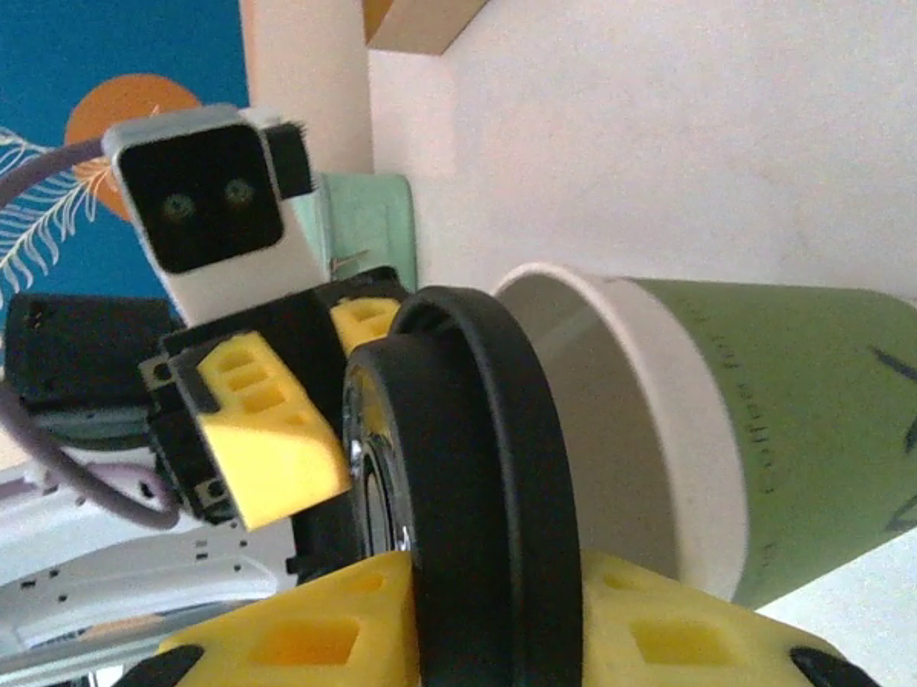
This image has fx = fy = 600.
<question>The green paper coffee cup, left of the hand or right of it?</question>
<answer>Right.</answer>
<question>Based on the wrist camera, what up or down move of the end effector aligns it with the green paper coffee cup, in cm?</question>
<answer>1.5cm up.</answer>
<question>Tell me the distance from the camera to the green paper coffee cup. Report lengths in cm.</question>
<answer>10.6cm.</answer>
